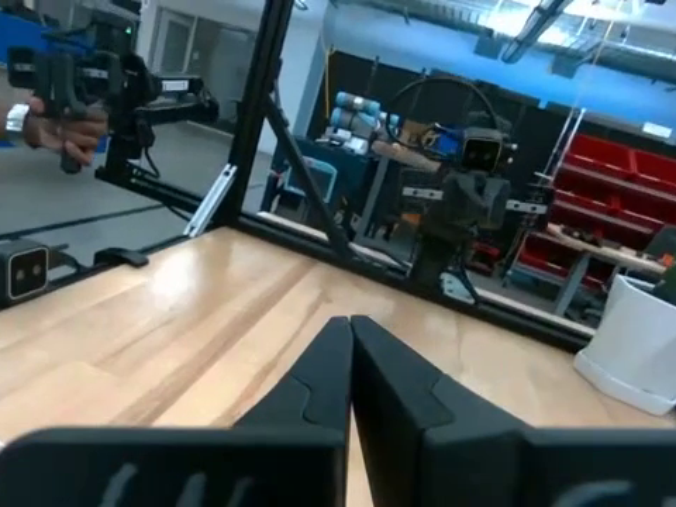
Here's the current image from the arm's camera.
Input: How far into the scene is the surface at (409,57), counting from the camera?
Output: ~455.5 centimetres.
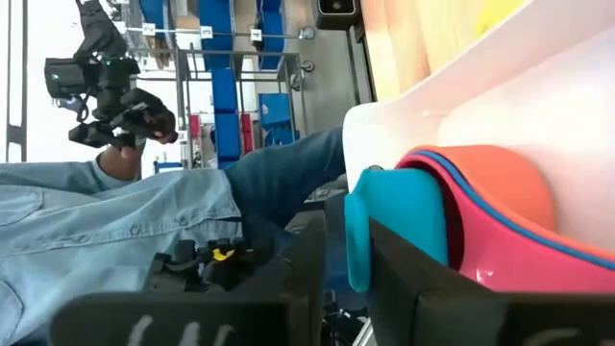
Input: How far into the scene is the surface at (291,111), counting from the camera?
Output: ~265.9 centimetres.
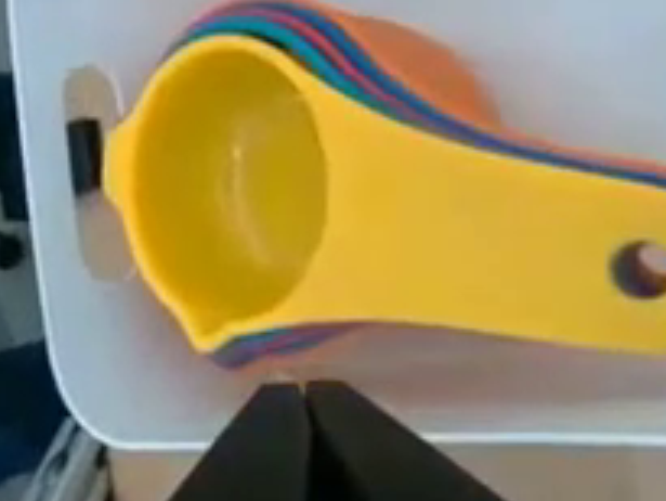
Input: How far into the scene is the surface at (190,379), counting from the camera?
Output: ~25.0 centimetres.
